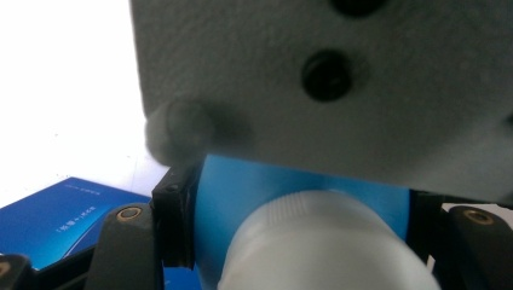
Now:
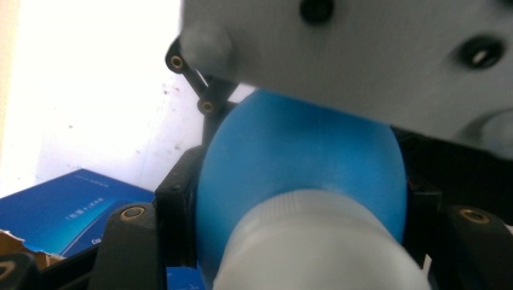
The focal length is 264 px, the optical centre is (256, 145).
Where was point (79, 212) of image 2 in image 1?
[70, 223]
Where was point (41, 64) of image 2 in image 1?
[19, 71]
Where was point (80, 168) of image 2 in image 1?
[69, 177]
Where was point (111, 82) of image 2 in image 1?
[95, 86]
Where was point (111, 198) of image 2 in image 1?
[104, 206]
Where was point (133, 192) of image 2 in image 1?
[126, 198]
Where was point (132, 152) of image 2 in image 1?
[122, 157]
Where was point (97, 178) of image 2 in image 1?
[88, 186]
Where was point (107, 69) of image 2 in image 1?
[89, 73]
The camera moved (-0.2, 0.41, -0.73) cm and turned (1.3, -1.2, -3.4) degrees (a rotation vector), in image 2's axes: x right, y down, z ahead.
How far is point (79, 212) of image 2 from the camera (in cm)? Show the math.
Match in image 1: (70, 223)
Lens distortion: small
Corrected for the turn = (70, 223) rotated by (-1.3, 1.2, 3.4) degrees = (73, 217)
Parallax in x = 73 - 79 = -6 px, too small to triangulate
Depth ≈ 28.8 cm
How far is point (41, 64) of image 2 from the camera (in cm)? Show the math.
Match in image 1: (19, 71)
Lens distortion: small
Corrected for the turn = (19, 71) rotated by (-1.3, 1.2, 3.4) degrees = (35, 65)
Parallax in x = 35 - 41 = -6 px, too small to triangulate
Depth ≈ 35.4 cm
